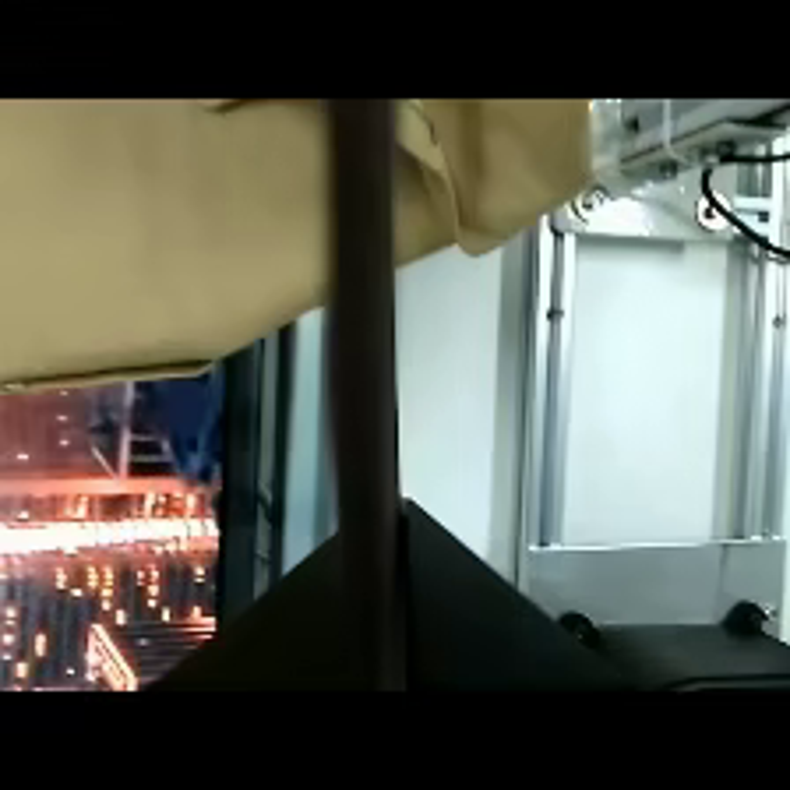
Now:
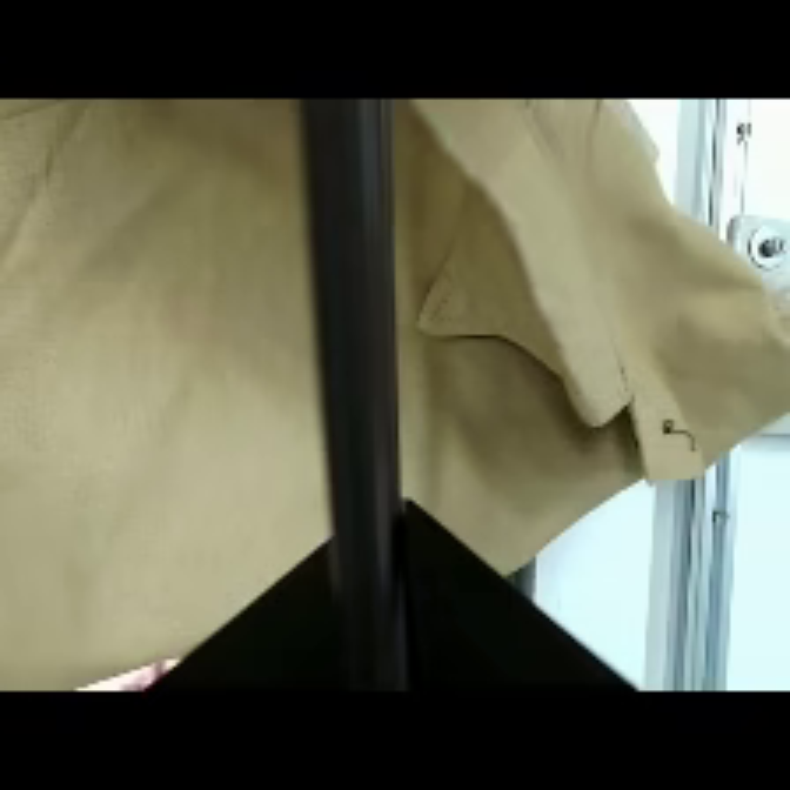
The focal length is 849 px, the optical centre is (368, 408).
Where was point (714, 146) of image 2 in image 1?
out of view
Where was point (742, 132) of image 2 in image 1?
out of view
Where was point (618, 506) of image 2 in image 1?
[460, 301]
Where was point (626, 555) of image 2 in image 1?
[468, 348]
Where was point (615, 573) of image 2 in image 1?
[458, 364]
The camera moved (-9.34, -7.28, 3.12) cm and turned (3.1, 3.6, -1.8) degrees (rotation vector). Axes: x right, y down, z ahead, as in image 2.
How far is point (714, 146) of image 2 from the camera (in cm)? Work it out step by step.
Same point in image 1: out of view, so can't triangulate
Depth by eye ~ 39.3 cm
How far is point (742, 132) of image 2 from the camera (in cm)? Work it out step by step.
Same point in image 1: out of view, so can't triangulate
Depth by eye ~ 39.7 cm
